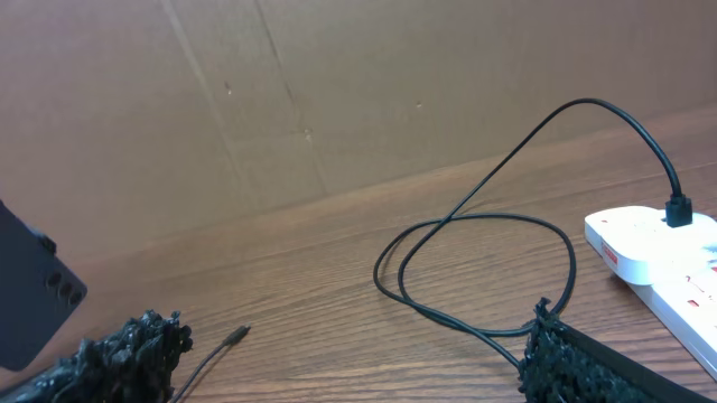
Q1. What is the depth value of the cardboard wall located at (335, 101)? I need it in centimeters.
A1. about 59.1cm

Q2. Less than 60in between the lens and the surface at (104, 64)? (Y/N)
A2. Y

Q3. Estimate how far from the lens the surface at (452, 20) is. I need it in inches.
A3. about 20.6in

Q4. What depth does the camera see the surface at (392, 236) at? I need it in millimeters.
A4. about 478mm

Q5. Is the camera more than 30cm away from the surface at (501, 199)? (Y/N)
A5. Y

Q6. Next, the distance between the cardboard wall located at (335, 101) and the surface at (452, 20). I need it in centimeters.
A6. about 21.0cm

